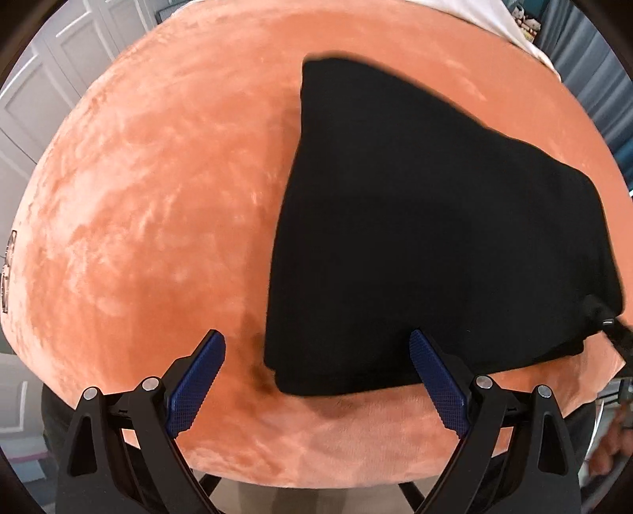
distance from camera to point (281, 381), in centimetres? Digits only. 12.5
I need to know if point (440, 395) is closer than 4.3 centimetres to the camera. No.
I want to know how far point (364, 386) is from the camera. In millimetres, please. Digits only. 118
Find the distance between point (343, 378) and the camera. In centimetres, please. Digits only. 11.6
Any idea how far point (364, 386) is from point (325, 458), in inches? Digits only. 2.2
